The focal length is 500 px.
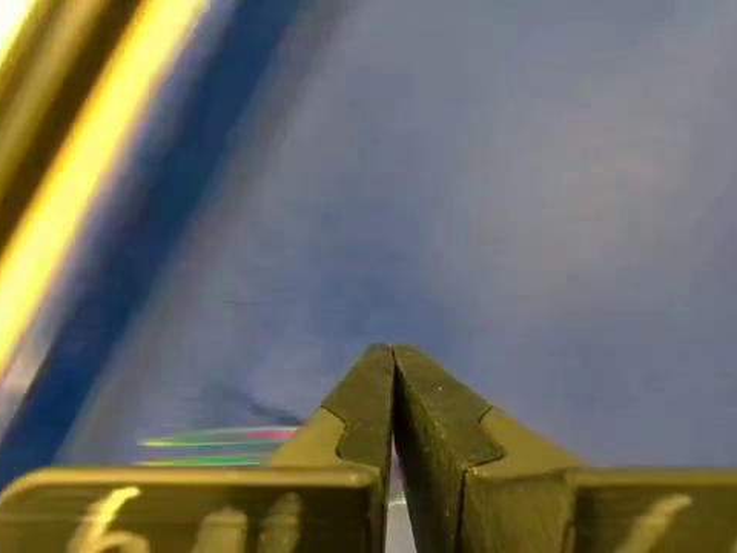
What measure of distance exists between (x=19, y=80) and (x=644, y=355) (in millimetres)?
194

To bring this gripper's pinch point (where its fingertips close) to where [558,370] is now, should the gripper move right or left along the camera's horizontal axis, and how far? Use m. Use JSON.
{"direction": "right", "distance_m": 0.049}

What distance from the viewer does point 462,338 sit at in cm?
14.6

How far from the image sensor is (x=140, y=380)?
149 millimetres

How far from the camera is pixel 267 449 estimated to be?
149 millimetres

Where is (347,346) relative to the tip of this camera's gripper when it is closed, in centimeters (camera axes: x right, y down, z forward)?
(-1.2, 0.1, 3.7)

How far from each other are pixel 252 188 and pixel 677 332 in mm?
130

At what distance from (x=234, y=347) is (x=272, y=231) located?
0.037m

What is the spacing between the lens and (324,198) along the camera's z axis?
0.480 feet

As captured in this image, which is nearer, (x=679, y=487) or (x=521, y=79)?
(x=679, y=487)

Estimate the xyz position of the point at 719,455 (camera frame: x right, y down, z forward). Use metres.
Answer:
(0.100, 0.051, 0.144)

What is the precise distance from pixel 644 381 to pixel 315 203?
108 mm

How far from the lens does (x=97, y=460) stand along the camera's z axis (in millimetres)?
150

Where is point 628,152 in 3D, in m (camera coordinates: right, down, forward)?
(0.073, -0.035, 0.143)

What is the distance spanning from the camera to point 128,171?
0.478 ft

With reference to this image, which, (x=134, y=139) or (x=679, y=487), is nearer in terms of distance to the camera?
(x=679, y=487)

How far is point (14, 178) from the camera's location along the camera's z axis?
0.454 ft

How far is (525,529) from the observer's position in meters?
0.046

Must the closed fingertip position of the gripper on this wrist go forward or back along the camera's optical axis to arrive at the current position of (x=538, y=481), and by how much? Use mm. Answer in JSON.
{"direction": "back", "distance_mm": 66}

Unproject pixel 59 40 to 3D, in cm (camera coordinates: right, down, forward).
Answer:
(-8.6, -6.6, 13.4)

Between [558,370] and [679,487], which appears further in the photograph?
[558,370]

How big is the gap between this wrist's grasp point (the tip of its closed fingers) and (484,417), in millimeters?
39

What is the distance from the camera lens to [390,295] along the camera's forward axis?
14.6 centimetres

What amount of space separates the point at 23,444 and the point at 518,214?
0.549 feet
